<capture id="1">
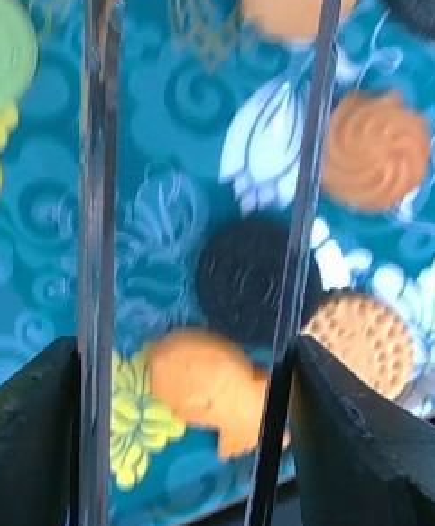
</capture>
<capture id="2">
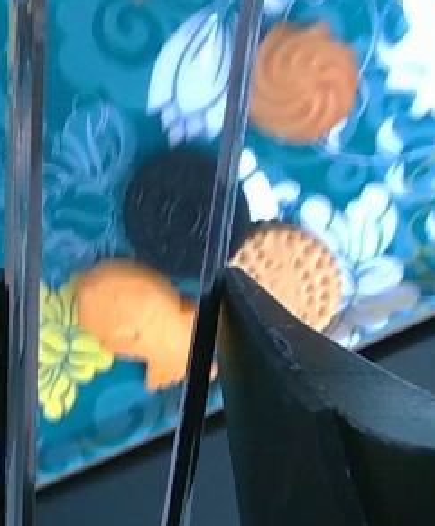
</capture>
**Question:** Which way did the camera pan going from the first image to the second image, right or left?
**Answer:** Right

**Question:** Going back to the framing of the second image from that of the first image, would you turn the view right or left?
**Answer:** Right

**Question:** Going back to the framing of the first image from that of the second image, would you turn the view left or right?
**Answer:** Left

